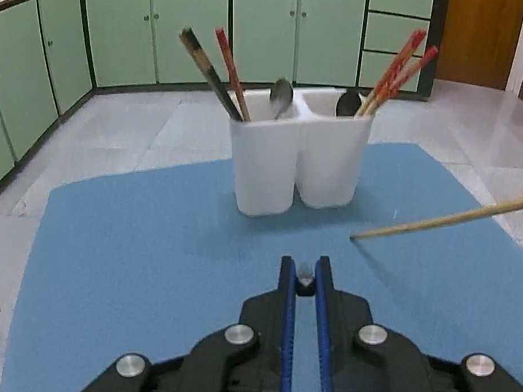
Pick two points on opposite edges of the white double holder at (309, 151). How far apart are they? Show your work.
Real span ~ 14.0 cm
Edges: (232, 154), (363, 149)
Span in pixels = sqrt((363 - 232)**2 + (154 - 149)**2) = 131 px
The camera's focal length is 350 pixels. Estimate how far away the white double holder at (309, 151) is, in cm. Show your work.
Depth = focal length * real span / span in pixels = 350 * 14.0 / 131 = 37.4 cm
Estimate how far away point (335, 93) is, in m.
0.400
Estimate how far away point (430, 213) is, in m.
0.422
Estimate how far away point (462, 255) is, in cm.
36.4
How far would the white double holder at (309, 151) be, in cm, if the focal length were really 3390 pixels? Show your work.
Depth = focal length * real span / span in pixels = 3390 * 14.0 / 131 = 362.3 cm
